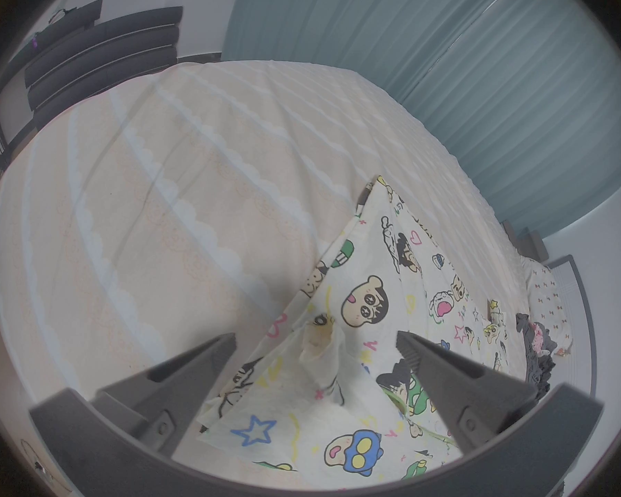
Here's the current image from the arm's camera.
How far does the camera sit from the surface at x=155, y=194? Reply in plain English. From where the picture was taken, the surface at x=155, y=194 is about 0.119 m away.
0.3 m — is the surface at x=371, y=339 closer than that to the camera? yes
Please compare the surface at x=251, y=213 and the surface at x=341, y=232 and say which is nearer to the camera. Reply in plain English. Of the surface at x=251, y=213 and the surface at x=341, y=232, nearest the camera position is the surface at x=251, y=213.
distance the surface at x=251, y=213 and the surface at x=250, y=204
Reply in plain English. The surface at x=250, y=204 lies at a distance from the surface at x=251, y=213 of about 0.009 m.
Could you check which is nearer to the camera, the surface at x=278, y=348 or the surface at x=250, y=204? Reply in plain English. The nearer to the camera, of the surface at x=278, y=348 and the surface at x=250, y=204, is the surface at x=278, y=348.
